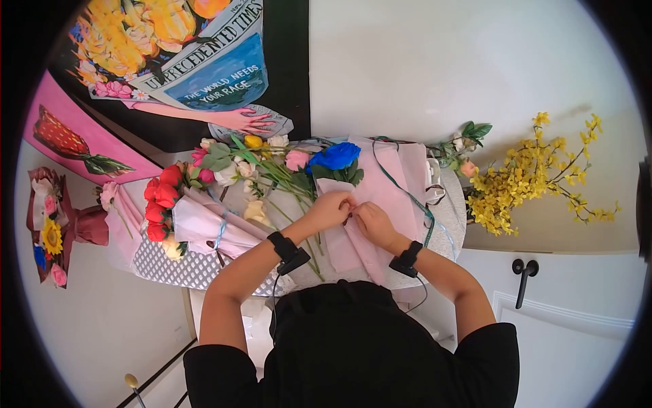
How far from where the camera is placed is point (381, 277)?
49.0 centimetres

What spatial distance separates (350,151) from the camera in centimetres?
43.2

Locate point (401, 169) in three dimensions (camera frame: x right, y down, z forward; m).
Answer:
(0.171, -0.101, 0.511)

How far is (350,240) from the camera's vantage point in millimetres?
484

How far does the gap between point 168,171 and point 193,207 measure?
10.4cm

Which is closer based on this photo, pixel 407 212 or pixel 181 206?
pixel 181 206

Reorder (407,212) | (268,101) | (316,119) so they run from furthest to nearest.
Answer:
(407,212)
(316,119)
(268,101)

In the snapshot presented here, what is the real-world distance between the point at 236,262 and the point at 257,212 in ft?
0.488

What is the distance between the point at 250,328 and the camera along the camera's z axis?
71.3cm

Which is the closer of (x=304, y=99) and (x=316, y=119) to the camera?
(x=304, y=99)

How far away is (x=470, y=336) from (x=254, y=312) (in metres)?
0.791

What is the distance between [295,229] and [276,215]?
0.485 feet

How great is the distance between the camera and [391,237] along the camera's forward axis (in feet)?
1.415

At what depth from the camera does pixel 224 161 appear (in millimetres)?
437

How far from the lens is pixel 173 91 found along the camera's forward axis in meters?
0.232

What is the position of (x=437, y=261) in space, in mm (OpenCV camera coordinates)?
(212, 107, 381)

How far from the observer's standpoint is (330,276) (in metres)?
0.491

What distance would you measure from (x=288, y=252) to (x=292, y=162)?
21.0 cm

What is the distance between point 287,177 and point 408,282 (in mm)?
407

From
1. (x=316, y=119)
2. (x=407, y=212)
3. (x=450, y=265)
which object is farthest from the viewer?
(x=407, y=212)

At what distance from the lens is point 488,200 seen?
52.4 cm

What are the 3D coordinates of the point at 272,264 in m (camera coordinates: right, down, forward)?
(-0.110, 0.097, 0.348)
